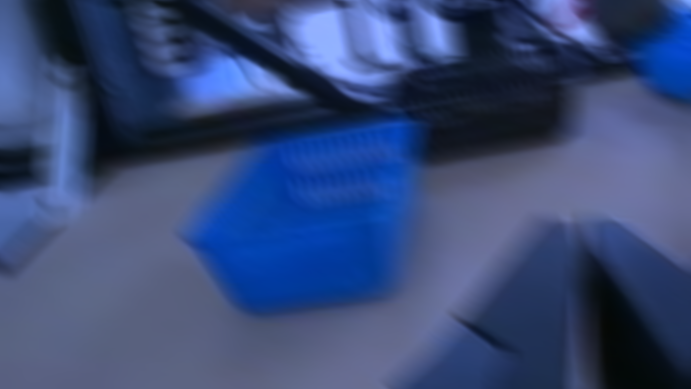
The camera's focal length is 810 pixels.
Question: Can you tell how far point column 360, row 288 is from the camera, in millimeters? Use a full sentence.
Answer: The range from the camera to point column 360, row 288 is 483 millimetres.

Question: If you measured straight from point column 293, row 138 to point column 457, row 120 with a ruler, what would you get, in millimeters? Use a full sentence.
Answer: The Euclidean distance from point column 293, row 138 to point column 457, row 120 measures 138 millimetres.

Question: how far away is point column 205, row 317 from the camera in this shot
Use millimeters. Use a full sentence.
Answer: Point column 205, row 317 has a depth from the camera of 515 millimetres.

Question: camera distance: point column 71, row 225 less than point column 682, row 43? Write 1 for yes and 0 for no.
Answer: 0

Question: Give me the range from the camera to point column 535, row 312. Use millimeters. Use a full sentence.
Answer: The camera is separated from point column 535, row 312 by 76 millimetres.

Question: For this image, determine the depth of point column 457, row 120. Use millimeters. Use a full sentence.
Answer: The distance between the camera and point column 457, row 120 comes out to 650 millimetres.

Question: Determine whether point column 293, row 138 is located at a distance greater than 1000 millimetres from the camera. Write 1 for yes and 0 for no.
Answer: 0

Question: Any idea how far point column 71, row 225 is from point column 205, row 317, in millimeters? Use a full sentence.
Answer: As the crow flies, point column 71, row 225 to point column 205, row 317 is 246 millimetres.

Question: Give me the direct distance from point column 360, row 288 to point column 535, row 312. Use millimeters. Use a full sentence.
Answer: Between point column 360, row 288 and point column 535, row 312, the distance is 409 millimetres.

